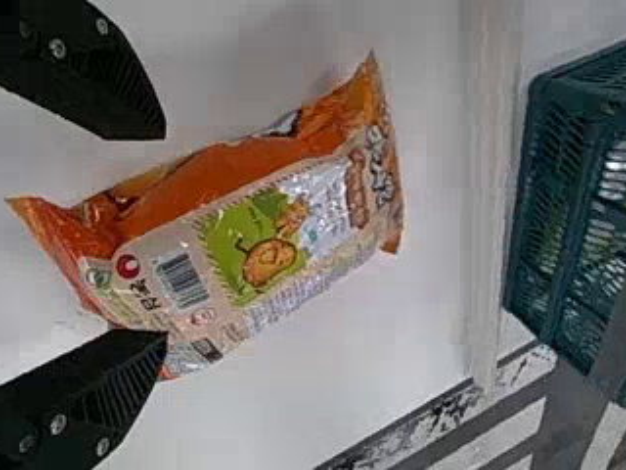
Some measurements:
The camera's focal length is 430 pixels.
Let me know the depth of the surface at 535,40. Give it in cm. 34.1cm
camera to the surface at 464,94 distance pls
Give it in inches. 13.4in
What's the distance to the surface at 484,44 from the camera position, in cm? 29.7cm
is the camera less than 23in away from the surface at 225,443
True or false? True
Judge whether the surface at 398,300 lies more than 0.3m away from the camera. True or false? True
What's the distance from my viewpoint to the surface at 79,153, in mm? 246mm
